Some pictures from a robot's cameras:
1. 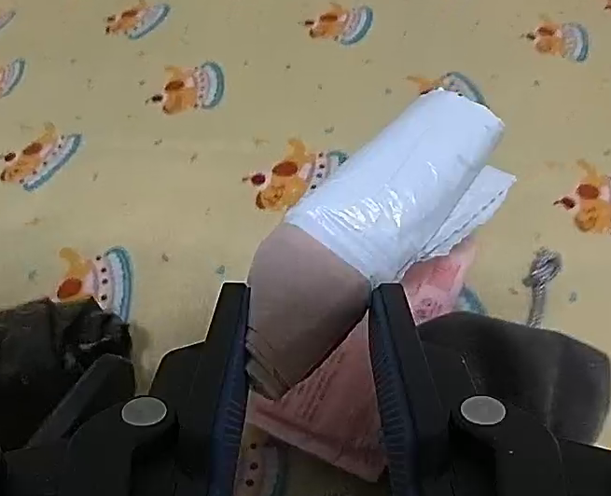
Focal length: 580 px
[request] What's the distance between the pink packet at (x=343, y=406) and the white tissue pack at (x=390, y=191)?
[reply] Best guess: 6.1 cm.
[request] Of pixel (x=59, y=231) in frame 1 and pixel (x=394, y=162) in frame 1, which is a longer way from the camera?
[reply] Pixel (x=59, y=231) in frame 1 is more distant.
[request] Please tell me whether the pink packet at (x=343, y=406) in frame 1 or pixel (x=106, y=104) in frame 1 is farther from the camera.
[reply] Pixel (x=106, y=104) in frame 1 lies farther out.
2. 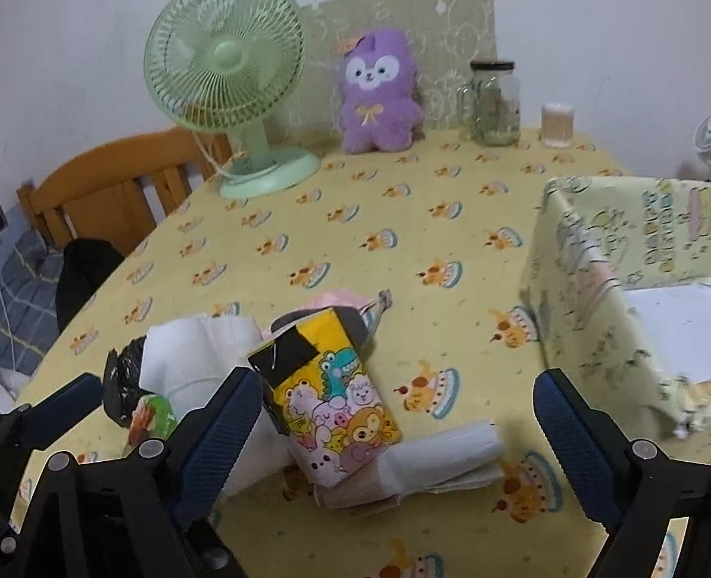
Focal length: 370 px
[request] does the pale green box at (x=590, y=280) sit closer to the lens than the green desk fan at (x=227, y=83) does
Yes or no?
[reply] Yes.
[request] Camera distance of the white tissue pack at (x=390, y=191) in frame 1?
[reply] Close to 12.9 cm.
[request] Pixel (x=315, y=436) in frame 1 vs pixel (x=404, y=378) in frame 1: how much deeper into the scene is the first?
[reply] Something like 5.6 cm.
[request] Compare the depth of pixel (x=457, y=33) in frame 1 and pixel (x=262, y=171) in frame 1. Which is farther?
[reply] Pixel (x=457, y=33) in frame 1 is more distant.
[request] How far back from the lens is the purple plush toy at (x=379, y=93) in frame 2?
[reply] 52.3 cm.
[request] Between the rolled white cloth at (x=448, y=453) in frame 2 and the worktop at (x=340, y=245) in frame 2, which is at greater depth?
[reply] That's the worktop.
